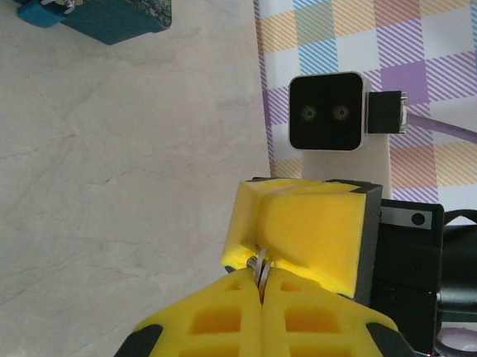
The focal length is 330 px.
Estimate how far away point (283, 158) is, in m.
0.80
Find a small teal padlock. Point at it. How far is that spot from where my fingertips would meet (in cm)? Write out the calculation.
Where the fingertips would meet: at (262, 288), depth ≈ 9.3 cm
Small teal padlock: at (46, 11), depth ≈ 25.0 cm
Ahead = object depth - fingertip depth = 25.0 - 9.3 = 15.7 cm
Right of the fingertips ≈ -16.7 cm
Down from the fingertips ≈ -15.5 cm
Straight-line distance = √(ahead² + right² + down²) = √(15.7² + (-16.7)² + (-15.5)²) = 27.7 cm
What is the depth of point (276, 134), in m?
0.81
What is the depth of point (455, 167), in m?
0.66
